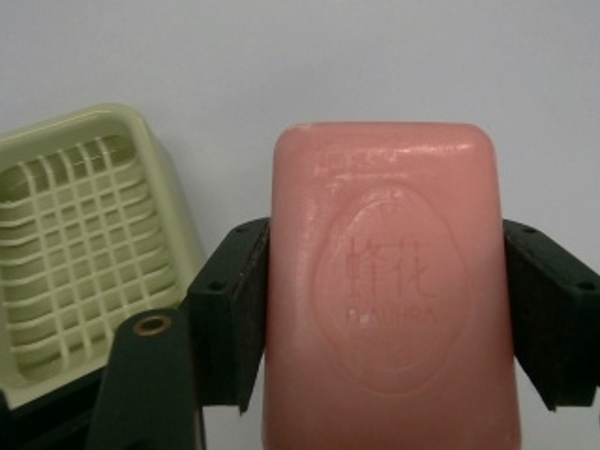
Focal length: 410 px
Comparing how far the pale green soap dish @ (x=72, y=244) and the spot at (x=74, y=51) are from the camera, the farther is the spot at (x=74, y=51).
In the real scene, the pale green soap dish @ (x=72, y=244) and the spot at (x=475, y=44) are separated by 251 mm, point to point.
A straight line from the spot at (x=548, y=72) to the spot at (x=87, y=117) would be 258 mm long.
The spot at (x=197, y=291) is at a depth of 69 mm.
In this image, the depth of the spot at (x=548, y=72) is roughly 236 mm.
